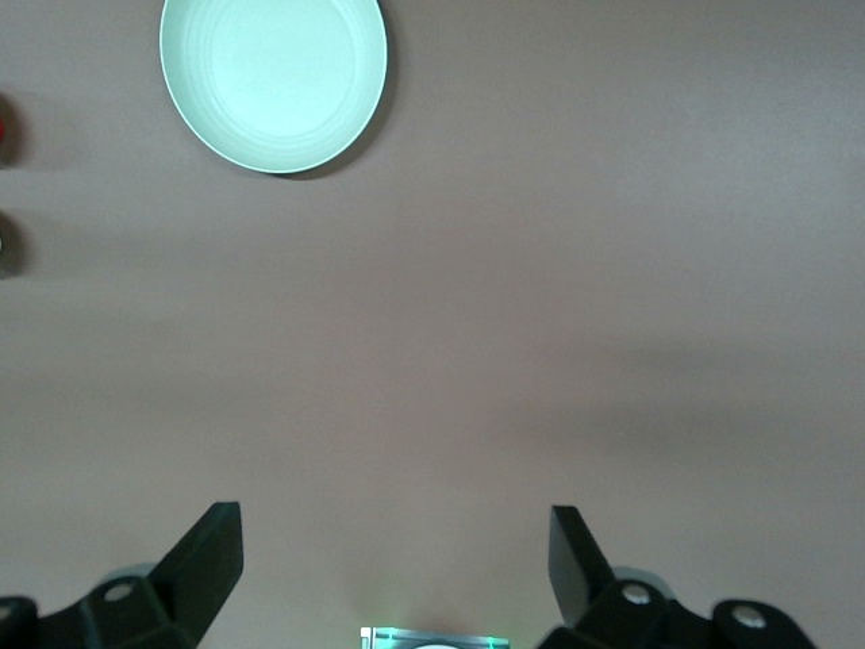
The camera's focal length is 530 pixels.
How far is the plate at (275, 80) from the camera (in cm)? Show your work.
Real span ≈ 21.7 cm
Edge pixels: (168, 86), (383, 86)
Span in the image = 383 − 168 = 215 px
Depth = focal length × real span / span in the image = 530 × 21.7 / 215 = 53.5 cm
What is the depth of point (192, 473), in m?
0.636
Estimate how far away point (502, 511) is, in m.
0.623
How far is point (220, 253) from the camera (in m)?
0.579
